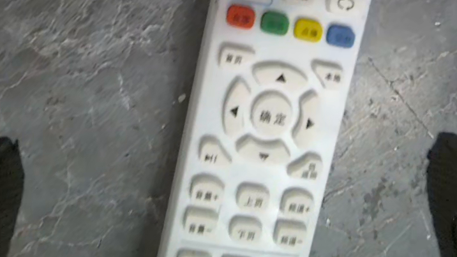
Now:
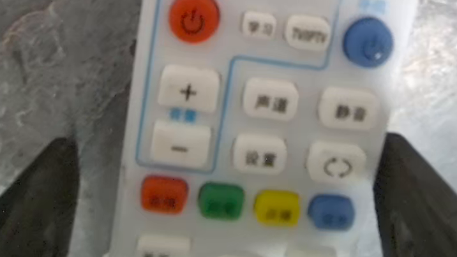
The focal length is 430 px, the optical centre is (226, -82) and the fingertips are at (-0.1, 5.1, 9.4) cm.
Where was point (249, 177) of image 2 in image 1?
[292, 7]
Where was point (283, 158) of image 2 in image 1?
out of view
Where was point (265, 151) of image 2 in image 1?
out of view
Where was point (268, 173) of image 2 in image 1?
[304, 4]
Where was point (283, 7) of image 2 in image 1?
out of view
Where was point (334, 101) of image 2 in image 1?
out of view
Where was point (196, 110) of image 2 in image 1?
out of view
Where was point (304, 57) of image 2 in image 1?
out of view
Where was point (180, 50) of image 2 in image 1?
out of view
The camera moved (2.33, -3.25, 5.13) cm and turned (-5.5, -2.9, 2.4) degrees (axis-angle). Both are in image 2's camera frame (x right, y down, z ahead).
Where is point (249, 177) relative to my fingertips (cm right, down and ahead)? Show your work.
In image 1: (292, 7)
Lens distortion: small
Without the rotation = (292, 7) rotated by (5.5, 2.9, -2.4) degrees = (316, -38)
Disparity in y = -38 - 177 = -215 px
Pixels from centre = -38 - (-82) = 44 px
Depth = (focal length · move down - pixels from centre · move ahead) / disparity = (430 · (-3.25) - 44 · 5.13) / (-215) = (-1397.5 - 225.72) / (-215) = -1623.22 / (-215) = 7.5 cm
Right of the camera ≈ 0.4 cm
Down from the camera ≈ 4.3 cm
From the fingertips = (right, down, depth) - fingertips = (0.4, 4.3, 7.5) - (-0.1, 5.1, 9.4) = (0.5, -0.8, -1.9) cm
Between the fingers? maybe
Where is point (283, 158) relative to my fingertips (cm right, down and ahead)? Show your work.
In image 1: out of view, so can't triangulate
Estimated depth ≈ 8.0 cm
Right of the camera ≈ 1.1 cm
Down from the camera ≈ 4.2 cm
From the fingertips = (right, down, depth) - fingertips = (1.1, 4.2, 8.0) - (-0.1, 5.1, 9.4) = (1.2, -0.9, -1.4) cm
Between the fingers? maybe
